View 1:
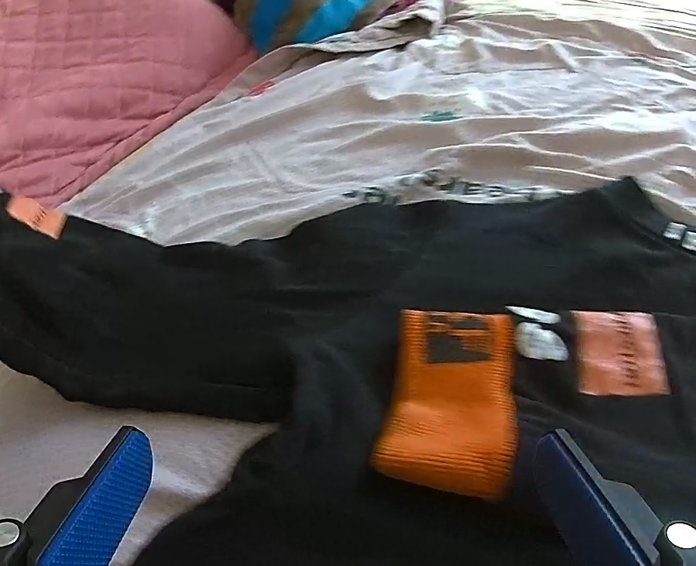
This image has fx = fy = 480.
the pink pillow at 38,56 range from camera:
20 inches
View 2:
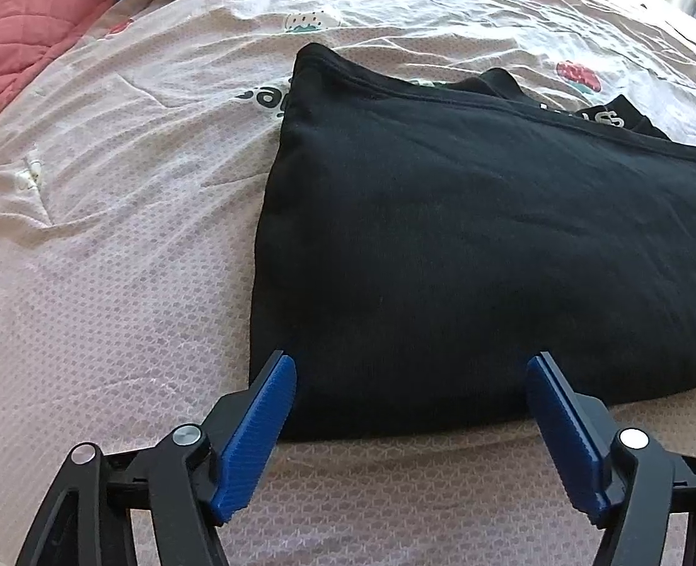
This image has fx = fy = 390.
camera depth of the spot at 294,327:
5 inches
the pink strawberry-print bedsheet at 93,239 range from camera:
7 inches
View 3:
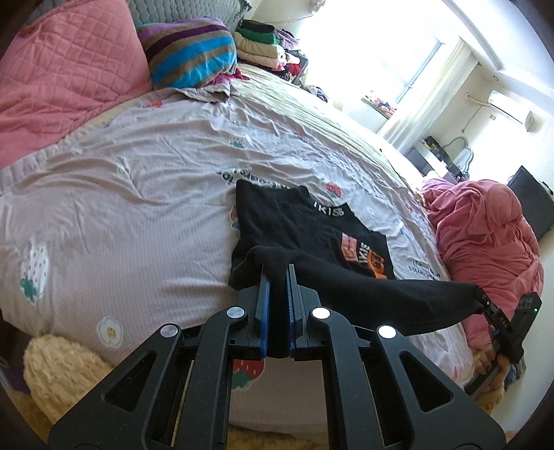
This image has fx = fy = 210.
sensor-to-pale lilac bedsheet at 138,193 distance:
11 inches
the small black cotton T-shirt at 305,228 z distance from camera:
16 inches
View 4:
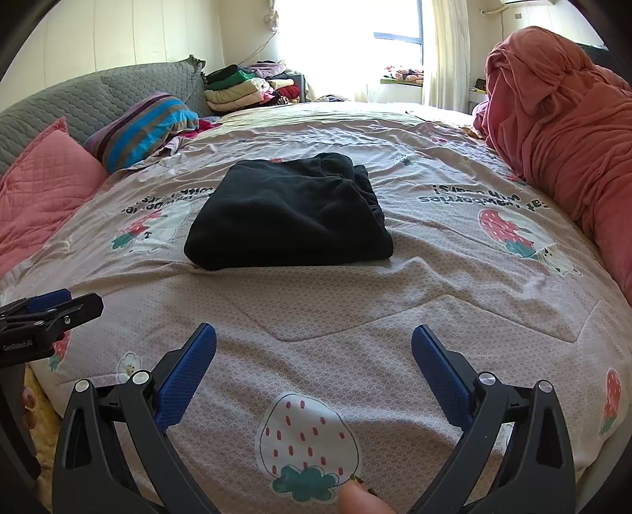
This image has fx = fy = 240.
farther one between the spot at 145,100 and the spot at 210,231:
the spot at 145,100
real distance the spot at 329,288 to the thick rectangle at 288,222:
3 inches
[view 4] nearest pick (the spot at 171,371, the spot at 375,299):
the spot at 171,371
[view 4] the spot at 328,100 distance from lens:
82 inches
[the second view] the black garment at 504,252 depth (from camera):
6 inches
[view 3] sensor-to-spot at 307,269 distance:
6 inches
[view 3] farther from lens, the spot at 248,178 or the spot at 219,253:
the spot at 248,178
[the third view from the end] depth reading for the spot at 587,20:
17 inches
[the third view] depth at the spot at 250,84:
39 inches
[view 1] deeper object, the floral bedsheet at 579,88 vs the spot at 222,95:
the spot at 222,95
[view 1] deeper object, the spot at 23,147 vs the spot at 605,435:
the spot at 23,147
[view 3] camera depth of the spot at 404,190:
35 inches
